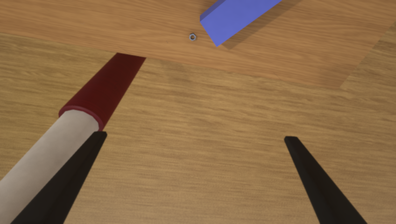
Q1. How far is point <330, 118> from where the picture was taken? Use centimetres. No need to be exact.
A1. About 142 cm.

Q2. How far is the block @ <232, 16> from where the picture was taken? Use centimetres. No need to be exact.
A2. About 22 cm.

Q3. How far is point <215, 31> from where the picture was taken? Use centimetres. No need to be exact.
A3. About 23 cm.

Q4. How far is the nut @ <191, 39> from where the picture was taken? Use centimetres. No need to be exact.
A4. About 27 cm.

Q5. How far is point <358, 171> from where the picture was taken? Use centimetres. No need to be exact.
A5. About 194 cm.

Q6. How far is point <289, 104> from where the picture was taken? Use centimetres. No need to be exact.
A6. About 133 cm.

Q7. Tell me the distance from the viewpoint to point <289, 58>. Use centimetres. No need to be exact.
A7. About 29 cm.

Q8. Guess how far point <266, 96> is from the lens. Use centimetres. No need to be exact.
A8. About 128 cm.

